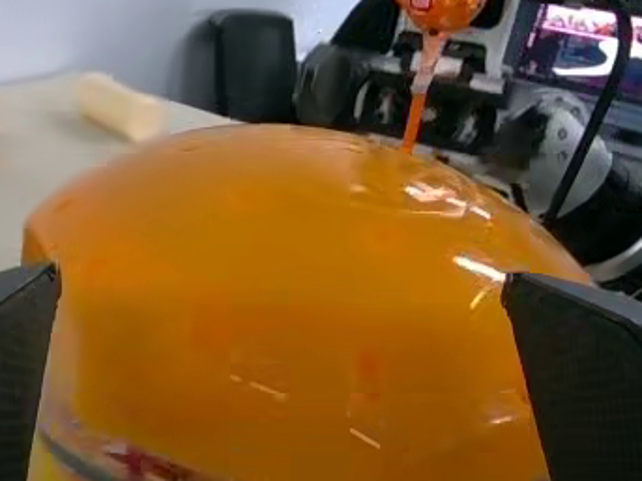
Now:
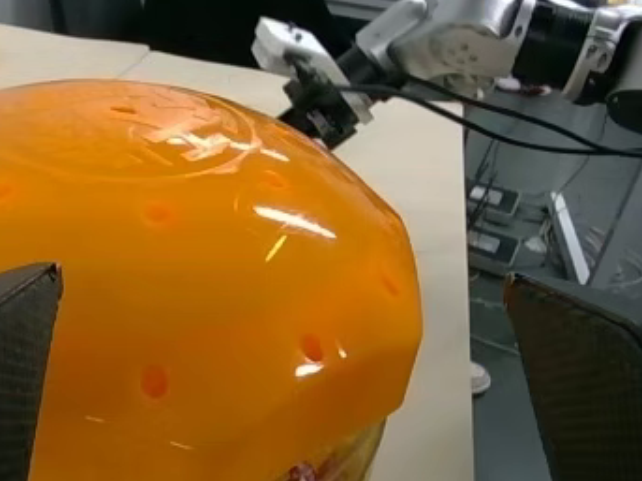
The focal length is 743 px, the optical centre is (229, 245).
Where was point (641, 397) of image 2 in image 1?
on the gripper
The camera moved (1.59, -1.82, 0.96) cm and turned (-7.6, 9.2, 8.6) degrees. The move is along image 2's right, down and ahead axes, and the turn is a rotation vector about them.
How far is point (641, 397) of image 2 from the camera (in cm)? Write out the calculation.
Match in image 1: it moves with the camera, so can't triangulate
Depth: about 7.2 cm
